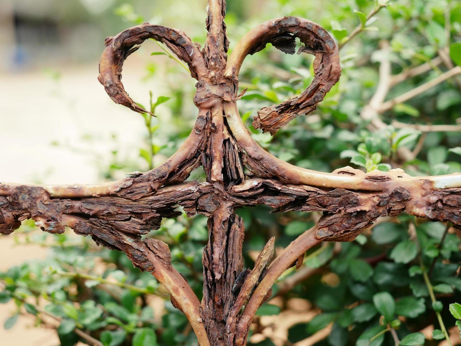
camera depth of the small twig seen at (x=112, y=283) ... 0.52 meters
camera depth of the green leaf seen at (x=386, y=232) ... 0.53 meters
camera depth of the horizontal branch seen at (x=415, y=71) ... 0.66 meters
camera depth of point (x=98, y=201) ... 0.42 meters
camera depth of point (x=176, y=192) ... 0.42 meters
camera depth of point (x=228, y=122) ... 0.42 meters
